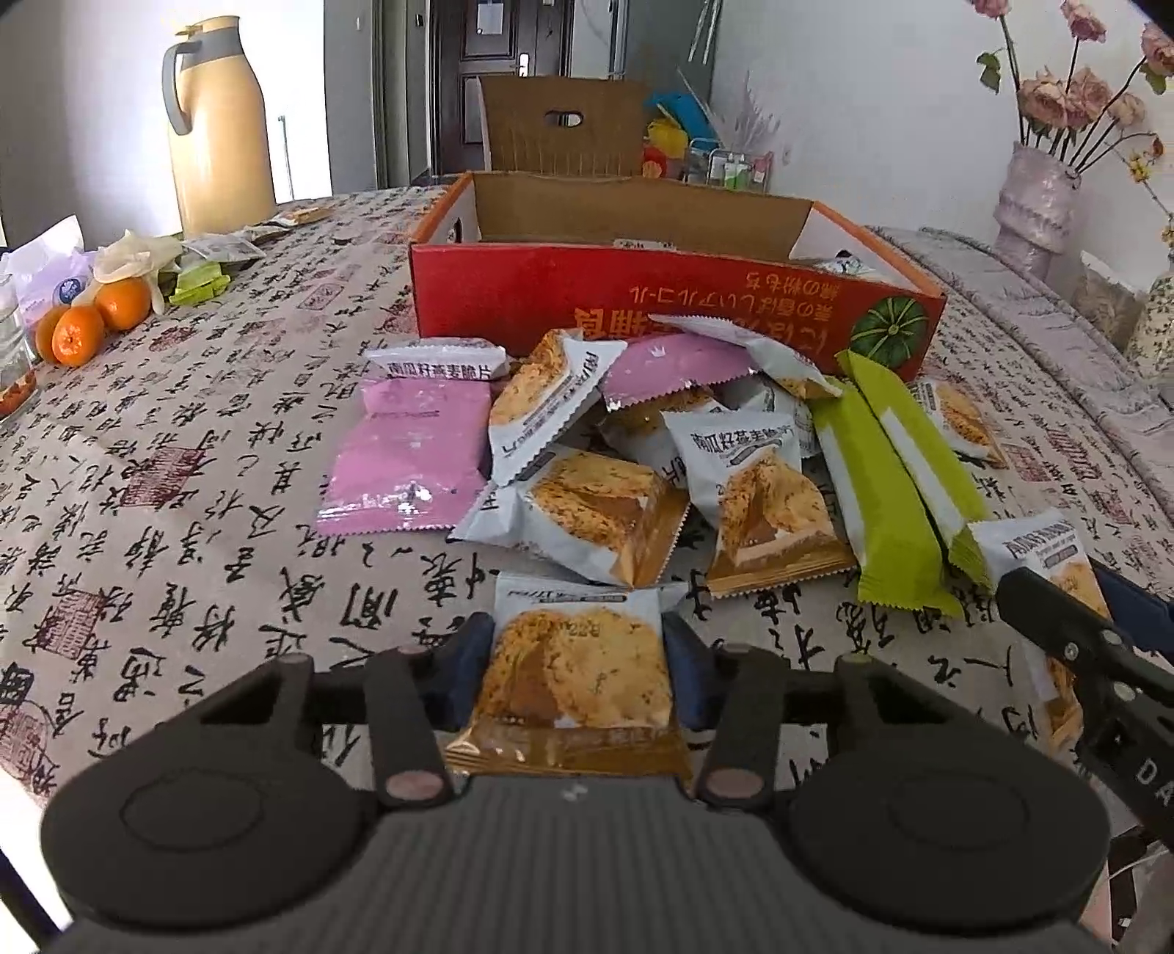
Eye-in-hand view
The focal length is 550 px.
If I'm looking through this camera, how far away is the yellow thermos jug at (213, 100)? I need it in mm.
423 mm
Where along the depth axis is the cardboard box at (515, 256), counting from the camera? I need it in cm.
26.2 cm
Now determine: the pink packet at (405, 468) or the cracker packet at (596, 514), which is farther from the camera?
the pink packet
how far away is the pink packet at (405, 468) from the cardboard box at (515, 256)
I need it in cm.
12.9 cm
